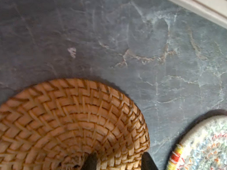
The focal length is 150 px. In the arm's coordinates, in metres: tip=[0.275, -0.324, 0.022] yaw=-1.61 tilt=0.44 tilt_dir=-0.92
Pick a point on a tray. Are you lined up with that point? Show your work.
Tray: pixel (194, 6)
Going straight down, the gripper lands at: (116, 158)
Gap right in the image: about 0.051 m
Gap up in the image: about 0.091 m
Image right, in the arm's axes = (cos(yaw), sin(yaw)) = (cos(-1.61), sin(-1.61)) = (-0.039, -0.999)
Image up, in the arm's axes = (-sin(yaw), cos(yaw)) = (0.999, -0.039)
Move = gap right * image right + gap up * image up = 0.051 * (-0.039, -0.999) + 0.091 * (0.999, -0.039) = (0.089, -0.054) m
Target = tip + move = (0.275, -0.324) + (0.089, -0.054) = (0.364, -0.378) m
Length of the move = sqrt(0.089^2 + (-0.054)^2) = 0.104 m
Lined up (within 0.02 m)? 0.104 >= 0.02, so no
